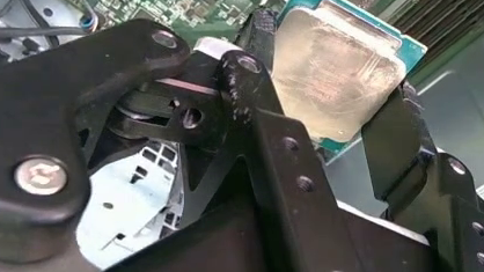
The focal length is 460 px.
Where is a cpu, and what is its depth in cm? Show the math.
Location: (336, 71)
Opposite edges: (276, 32), (382, 102)
Span in the image = √((382 - 276)² + (102 - 32)²) = 127 px
Actual span ≈ 4.1 cm
Distance from the camera = focal length · actual span / span in the image = 460 · 4.1 / 127 = 14.9 cm
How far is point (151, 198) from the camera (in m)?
0.261
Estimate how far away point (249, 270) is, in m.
0.067
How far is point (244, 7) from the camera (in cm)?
28.1
